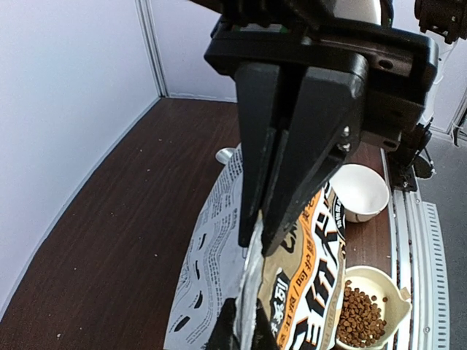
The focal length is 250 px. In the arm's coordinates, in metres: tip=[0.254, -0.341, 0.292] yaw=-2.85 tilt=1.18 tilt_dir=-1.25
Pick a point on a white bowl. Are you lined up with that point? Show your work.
White bowl: at (357, 191)
Spot straight below the gripper: (242, 309)
Gap right in the image: about 0.210 m
Gap up in the image: about 0.270 m
Image right, in the arm's axes = (cos(yaw), sin(yaw)) = (cos(-2.85), sin(-2.85)) = (-0.958, -0.287)
Image up, in the arm's axes = (-sin(yaw), cos(yaw)) = (0.287, -0.958)
Move = gap right * image right + gap up * image up = 0.210 * (-0.958, -0.287) + 0.270 * (0.287, -0.958) = (-0.124, -0.319) m
Goal = tip + move = (0.254, -0.341) + (-0.124, -0.319) = (0.130, -0.660) m
Distance to move = sqrt((-0.124)^2 + (-0.319)^2) = 0.342 m
Lined up (within 0.02 m)? 0.342 >= 0.02, so no
